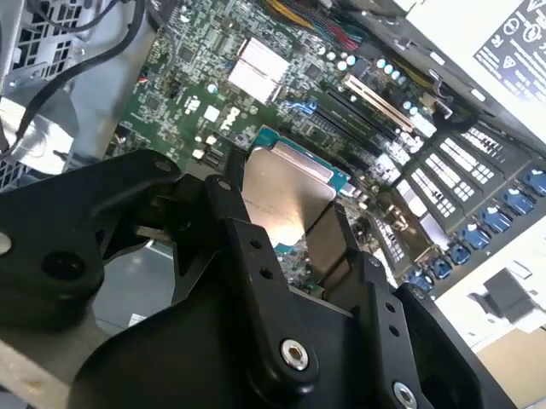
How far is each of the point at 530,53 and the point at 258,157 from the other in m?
0.16

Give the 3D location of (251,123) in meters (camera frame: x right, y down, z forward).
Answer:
(-0.022, -0.082, 0.345)

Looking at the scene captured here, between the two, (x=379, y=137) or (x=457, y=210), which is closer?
(x=457, y=210)

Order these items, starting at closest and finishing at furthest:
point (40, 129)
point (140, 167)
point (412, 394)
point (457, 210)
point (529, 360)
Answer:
point (412, 394), point (140, 167), point (40, 129), point (457, 210), point (529, 360)

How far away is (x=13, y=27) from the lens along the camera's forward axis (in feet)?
0.74

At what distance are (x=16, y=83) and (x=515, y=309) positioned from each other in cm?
49.5

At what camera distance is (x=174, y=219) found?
0.11 metres

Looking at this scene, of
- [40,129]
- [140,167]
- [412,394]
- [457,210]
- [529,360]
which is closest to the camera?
[412,394]

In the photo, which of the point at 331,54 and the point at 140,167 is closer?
the point at 140,167

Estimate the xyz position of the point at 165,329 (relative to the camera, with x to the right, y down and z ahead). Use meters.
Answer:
(-0.020, 0.024, 0.064)

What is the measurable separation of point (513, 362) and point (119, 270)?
2619 mm

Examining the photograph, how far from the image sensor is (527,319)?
1.085ft

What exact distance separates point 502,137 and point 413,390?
0.29 m

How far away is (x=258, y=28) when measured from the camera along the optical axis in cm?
30.0

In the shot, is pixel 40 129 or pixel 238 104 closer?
pixel 40 129

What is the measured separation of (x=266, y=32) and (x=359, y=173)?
176 mm

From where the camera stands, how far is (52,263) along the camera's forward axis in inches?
2.44

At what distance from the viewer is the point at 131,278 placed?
374 millimetres

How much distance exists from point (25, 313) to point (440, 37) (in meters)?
0.20

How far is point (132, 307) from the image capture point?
1.138 feet

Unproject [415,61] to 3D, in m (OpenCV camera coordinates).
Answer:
(0.119, -0.119, 0.279)

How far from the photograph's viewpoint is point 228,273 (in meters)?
0.08

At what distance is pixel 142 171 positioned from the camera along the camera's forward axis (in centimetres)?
9.7
